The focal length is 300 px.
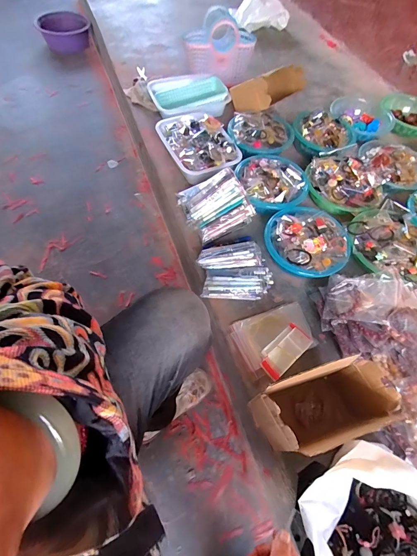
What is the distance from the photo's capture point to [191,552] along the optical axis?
0.673 m

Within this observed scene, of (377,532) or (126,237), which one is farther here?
(126,237)

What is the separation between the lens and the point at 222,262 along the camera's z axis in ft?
2.564

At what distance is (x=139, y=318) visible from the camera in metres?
0.458

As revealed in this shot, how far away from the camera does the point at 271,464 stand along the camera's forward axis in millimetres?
646

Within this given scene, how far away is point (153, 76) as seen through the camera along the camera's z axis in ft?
3.786

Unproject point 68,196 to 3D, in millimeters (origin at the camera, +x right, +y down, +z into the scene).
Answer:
(-535, -311, 1163)

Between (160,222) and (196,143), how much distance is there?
30.1 centimetres

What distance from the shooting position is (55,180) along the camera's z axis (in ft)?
4.031

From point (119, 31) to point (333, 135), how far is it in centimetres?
106.1

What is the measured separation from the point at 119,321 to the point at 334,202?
0.714m

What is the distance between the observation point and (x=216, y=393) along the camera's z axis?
83.0cm

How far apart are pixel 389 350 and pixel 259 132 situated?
2.371 feet

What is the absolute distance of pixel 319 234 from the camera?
812mm

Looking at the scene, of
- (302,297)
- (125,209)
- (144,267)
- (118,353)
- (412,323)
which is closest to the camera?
(118,353)

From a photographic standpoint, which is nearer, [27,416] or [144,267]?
[27,416]

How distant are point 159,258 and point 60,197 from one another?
1.545 ft

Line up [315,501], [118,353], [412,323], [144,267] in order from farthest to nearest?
1. [144,267]
2. [412,323]
3. [315,501]
4. [118,353]

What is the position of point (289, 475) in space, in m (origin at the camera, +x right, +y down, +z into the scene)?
(0.160, 0.387, 0.596)

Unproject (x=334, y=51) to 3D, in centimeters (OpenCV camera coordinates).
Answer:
(63.0, -112.8, 151.3)

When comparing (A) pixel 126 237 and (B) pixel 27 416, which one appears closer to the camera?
(B) pixel 27 416

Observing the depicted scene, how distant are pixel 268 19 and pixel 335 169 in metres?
1.039

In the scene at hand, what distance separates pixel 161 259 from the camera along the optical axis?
41.60 inches
